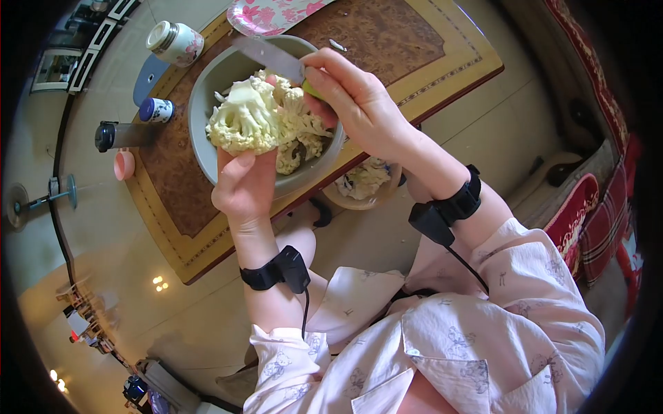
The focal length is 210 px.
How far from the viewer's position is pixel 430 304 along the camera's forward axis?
0.817ft

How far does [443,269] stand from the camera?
1.120 feet

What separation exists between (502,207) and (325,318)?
1.164ft

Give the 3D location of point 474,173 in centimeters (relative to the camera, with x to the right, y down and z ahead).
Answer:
(18.6, -4.0, 21.6)

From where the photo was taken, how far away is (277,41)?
0.229 meters

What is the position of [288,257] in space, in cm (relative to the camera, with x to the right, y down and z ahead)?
(-4.7, 6.6, 25.8)

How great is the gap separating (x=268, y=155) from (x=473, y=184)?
252 mm

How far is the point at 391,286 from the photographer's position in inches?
16.30

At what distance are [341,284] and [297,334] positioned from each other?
6.06 inches

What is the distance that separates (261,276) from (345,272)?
0.227 m

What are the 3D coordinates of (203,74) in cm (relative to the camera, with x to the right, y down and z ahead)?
(-20.7, -22.2, 26.4)

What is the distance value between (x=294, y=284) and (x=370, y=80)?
26.2 centimetres

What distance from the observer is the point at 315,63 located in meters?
0.150

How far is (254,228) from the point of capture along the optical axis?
0.842ft

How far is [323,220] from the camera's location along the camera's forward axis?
78.8 cm

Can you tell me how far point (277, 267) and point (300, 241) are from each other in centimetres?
24.9

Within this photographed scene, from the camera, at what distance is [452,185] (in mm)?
205

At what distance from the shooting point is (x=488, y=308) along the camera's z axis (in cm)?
16.9
